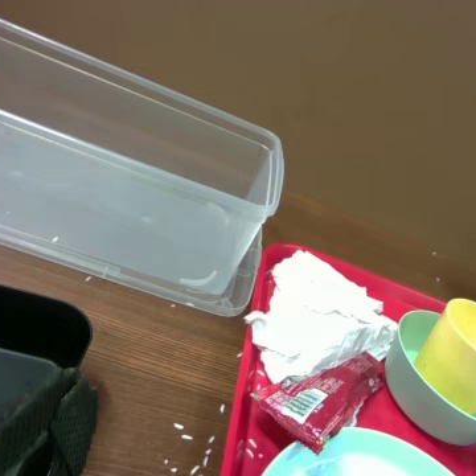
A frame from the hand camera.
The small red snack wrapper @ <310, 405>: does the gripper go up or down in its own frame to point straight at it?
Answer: Down.
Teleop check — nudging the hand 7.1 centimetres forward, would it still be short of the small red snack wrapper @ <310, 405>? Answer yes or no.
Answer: Yes.
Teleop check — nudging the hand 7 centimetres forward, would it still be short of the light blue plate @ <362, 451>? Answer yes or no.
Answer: Yes.
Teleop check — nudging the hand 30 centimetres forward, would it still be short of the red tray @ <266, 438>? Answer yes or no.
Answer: No.
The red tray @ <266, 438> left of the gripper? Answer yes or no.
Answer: Yes.
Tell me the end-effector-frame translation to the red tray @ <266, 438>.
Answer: Left 2.1 centimetres, down 16.5 centimetres, forward 12.0 centimetres.
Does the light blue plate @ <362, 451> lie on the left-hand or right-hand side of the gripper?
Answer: Right.
